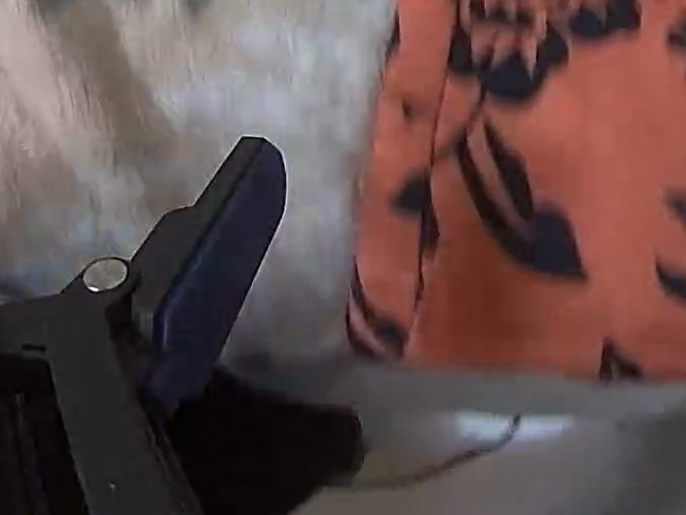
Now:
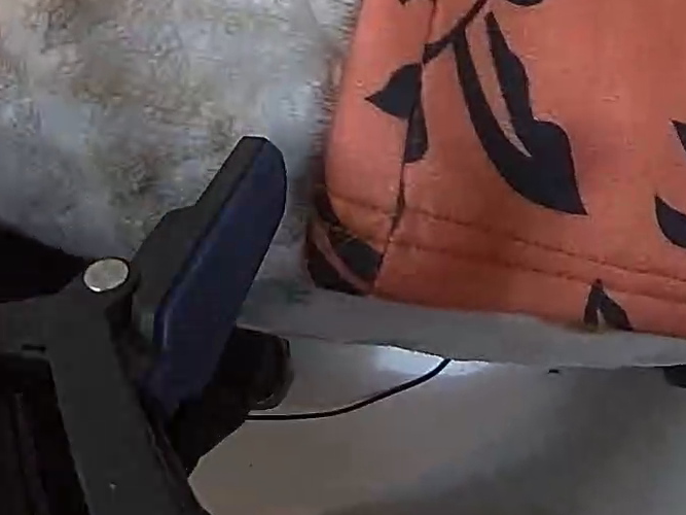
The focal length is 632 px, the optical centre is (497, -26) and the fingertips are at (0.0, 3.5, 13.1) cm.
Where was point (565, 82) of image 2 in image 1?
[560, 170]
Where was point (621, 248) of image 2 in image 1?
[627, 308]
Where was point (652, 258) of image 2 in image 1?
[657, 314]
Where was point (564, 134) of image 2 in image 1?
[563, 215]
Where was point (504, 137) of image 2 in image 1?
[509, 223]
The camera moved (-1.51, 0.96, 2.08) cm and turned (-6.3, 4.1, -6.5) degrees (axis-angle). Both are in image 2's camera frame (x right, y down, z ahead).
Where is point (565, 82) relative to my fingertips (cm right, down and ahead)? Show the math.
Same point in image 1: (560, 170)
Lens distortion: small
Without the rotation = (560, 170) rotated by (6.3, -4.1, 6.5) degrees = (496, 99)
Parallax in x = 496 - 565 = -69 px
Pixels from centre = 496 - 497 = -1 px
Depth = (focal length * move right - pixels from centre * move ahead) / parallax = (632 * (-1.51) - (-1) * 2.08) / (-69) = (-954.32 - (-2.08)) / (-69) = -952.24 / (-69) = 13.8 cm
Right of the camera = (x - centre x) * depth / focal length = (565 - 497) * 13.8 / 632 = 1.5 cm
Down from the camera = (y - centre y) * depth / focal length = (82 - (-26)) * 13.8 / 632 = 2.4 cm
From the fingertips = (right, down, depth) - fingertips = (1.5, 2.4, 13.8) - (0.0, 3.5, 13.1) = (1.5, -1.1, 0.7) cm
Would closing now pinch that exact spot? maybe
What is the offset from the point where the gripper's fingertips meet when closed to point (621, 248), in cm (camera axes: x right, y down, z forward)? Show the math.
Same point in image 1: (627, 308)
Lens distortion: large, but it mostly cancels out here
Without the rotation = (627, 308) rotated by (6.3, -4.1, 6.5) degrees = (543, 230)
Parallax in x = 543 - 621 = -78 px
Pixels from centre = 543 - 497 = 46 px
Depth = (focal length * move right - pixels from centre * move ahead) / parallax = (632 * (-1.51) - 46 * 2.08) / (-78) = (-954.32 - 95.68) / (-78) = -1050 / (-78) = 13.5 cm
Right of the camera: about 2.9 cm
Down from the camera: about 6.4 cm
From the fingertips = (right, down, depth) - fingertips = (2.9, 6.4, 13.5) - (0.0, 3.5, 13.1) = (2.9, 2.9, 0.4) cm
Would closing now pinch that exact spot? no
